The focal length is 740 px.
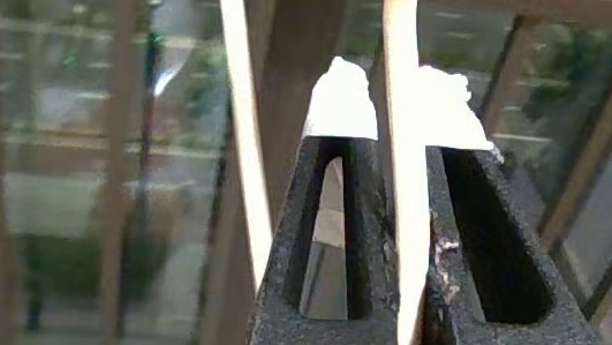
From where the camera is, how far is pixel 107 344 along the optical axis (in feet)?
3.405

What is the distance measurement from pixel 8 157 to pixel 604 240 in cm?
72.9

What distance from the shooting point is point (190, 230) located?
89.5 cm

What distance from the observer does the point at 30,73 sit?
72.4 centimetres

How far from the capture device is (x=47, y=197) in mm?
847

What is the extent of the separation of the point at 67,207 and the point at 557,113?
559 millimetres

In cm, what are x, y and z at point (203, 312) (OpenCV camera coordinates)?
(-13.4, 18.2, 99.3)

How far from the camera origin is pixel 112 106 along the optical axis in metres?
0.755

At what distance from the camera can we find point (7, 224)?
0.869m

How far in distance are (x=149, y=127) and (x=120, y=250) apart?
0.195 metres

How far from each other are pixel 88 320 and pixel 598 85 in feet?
2.299

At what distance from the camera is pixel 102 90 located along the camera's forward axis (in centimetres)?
73.9

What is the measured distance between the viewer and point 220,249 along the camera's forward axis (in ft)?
3.014

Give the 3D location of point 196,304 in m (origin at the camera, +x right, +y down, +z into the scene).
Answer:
(-0.143, 0.171, 0.991)

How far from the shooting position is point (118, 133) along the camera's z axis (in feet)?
2.556

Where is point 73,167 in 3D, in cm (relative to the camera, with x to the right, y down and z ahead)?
(-25.3, -0.5, 81.5)
